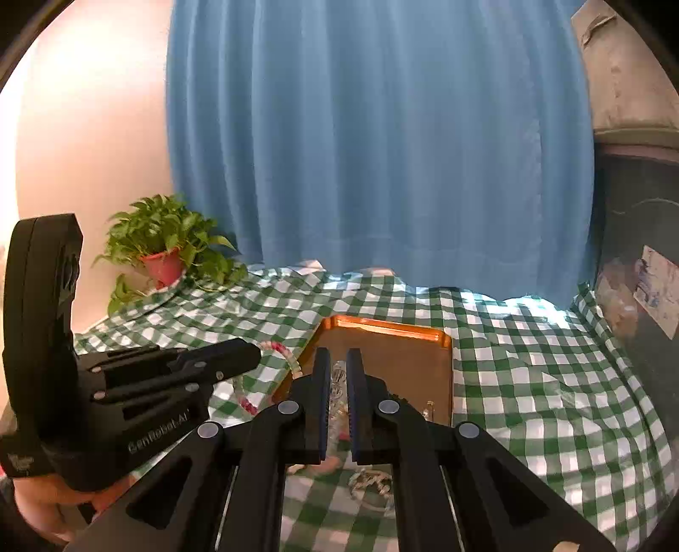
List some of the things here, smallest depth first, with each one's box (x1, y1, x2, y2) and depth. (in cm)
- brown tray: [274, 315, 453, 425]; 41.7 cm
- green potted plant: [95, 195, 246, 313]; 60.3 cm

